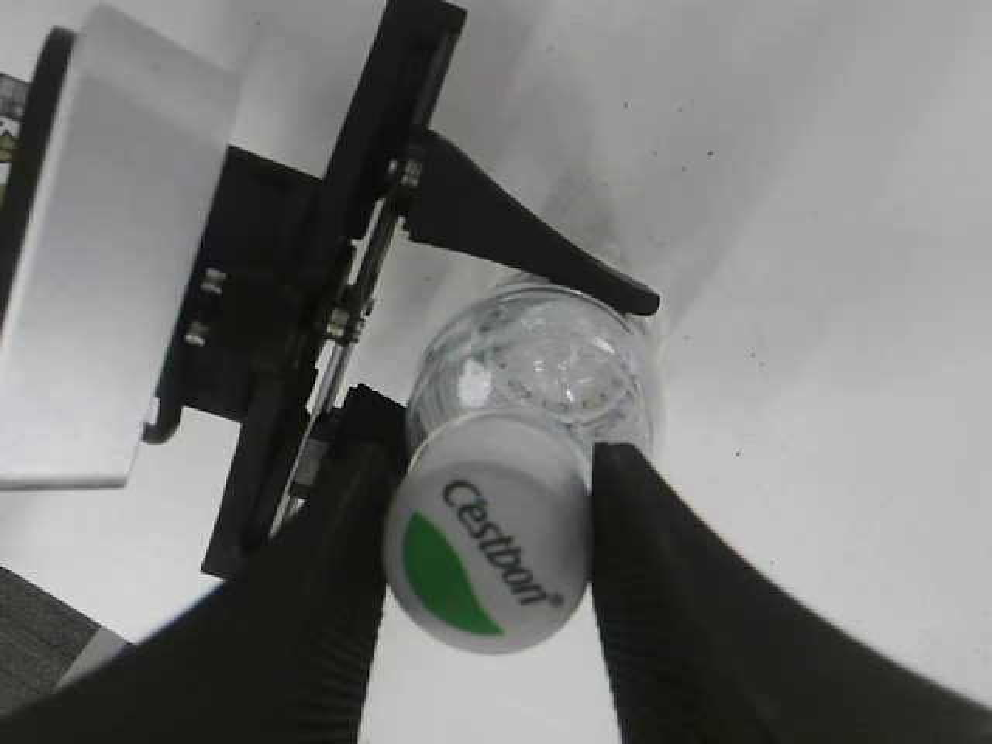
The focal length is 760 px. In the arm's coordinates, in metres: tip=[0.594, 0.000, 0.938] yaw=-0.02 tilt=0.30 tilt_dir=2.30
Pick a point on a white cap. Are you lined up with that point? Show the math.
White cap: at (489, 537)
Going straight down, the gripper lands at: (492, 503)
Offset right in the picture ≈ 0.003 m
Offset up in the picture ≈ 0.003 m
Picture right, in the arm's axes = (cos(yaw), sin(yaw)) = (cos(-0.02), sin(-0.02)) = (1.000, -0.020)
Picture up, in the arm's axes = (-sin(yaw), cos(yaw)) = (0.020, 1.000)
Move = offset right × picture right + offset up × picture up = 0.003 × (1.000, -0.020) + 0.003 × (0.020, 1.000) = (0.003, 0.003) m
New position = tip + move = (0.594, 0.000) + (0.003, 0.003) = (0.597, 0.003) m
Length of the move = √(0.003² + 0.003²) = 0.004 m
Lined up (within 0.02 m)? 0.004 < 0.02, so yes
